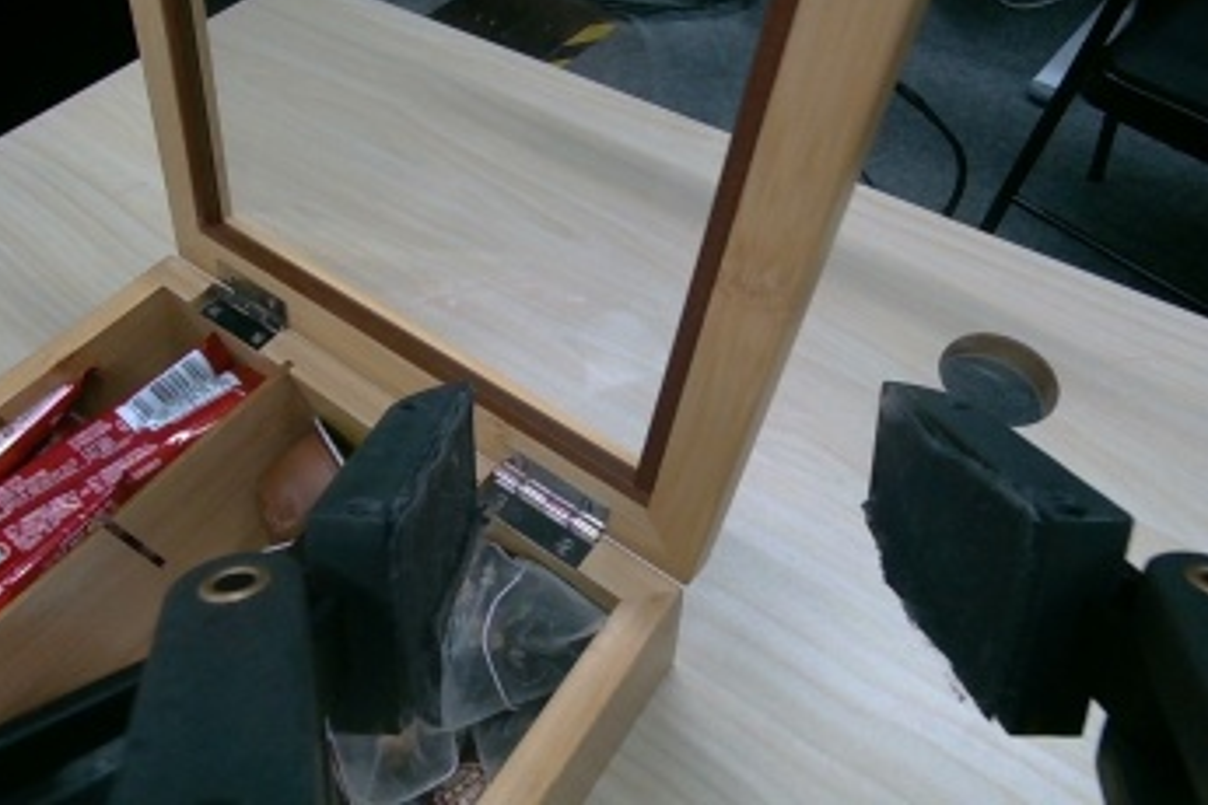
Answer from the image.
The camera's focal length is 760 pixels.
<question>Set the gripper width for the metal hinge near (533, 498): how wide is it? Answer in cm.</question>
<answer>1.9 cm.</answer>
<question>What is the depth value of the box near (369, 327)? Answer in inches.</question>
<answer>9.6 in.</answer>
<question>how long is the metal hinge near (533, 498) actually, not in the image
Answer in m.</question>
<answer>0.038 m.</answer>
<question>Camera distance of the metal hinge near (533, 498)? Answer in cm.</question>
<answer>22.3 cm.</answer>
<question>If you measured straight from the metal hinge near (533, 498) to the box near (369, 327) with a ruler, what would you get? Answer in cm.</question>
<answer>7.8 cm.</answer>
